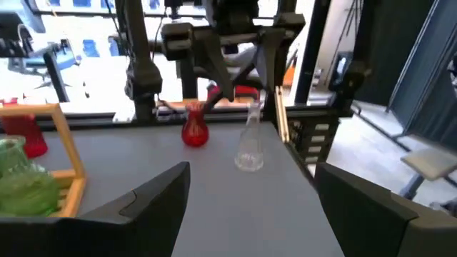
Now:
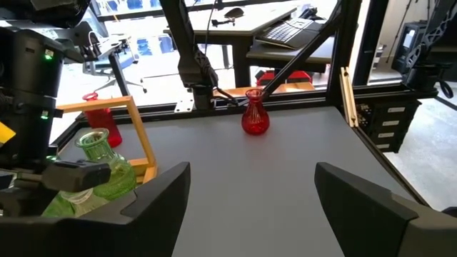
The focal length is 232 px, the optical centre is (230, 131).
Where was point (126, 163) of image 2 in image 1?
[47, 175]
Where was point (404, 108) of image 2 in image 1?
[328, 125]
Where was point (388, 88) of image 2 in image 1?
[316, 108]
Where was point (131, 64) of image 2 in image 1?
[71, 65]
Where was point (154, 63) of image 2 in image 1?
[101, 65]
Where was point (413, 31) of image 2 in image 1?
[344, 59]
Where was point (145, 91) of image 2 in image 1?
[87, 95]
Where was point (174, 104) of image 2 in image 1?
[113, 114]
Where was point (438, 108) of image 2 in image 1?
[362, 126]
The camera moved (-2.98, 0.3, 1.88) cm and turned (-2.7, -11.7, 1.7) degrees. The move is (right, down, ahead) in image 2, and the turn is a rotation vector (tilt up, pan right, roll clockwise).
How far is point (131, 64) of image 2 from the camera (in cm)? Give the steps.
In image 1: (71, 65)
Lens distortion: small
Without the rotation = (71, 65) rotated by (2.7, 11.7, -1.7) degrees = (130, 64)
Disparity in x = 130 − 131 = -1 px, too small to triangulate
Depth ≈ 225.5 cm
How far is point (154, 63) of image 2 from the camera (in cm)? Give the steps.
In image 1: (101, 65)
Lens distortion: small
Without the rotation = (101, 65) rotated by (2.7, 11.7, -1.7) degrees = (154, 62)
Disparity in y = 62 − 63 = -1 px, too small to triangulate
Depth ≈ 325.7 cm
